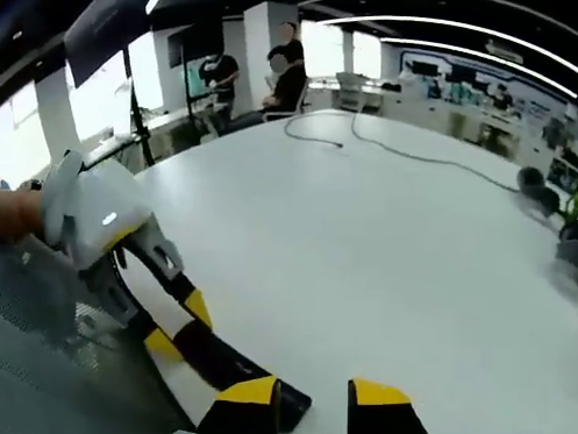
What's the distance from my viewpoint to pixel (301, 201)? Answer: 42.6 cm
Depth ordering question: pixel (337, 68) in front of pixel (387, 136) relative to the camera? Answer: no
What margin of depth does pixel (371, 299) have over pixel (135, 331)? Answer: 7.0 cm
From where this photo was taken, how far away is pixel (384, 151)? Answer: 63.7 cm
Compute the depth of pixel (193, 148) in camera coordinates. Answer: 83.5 cm
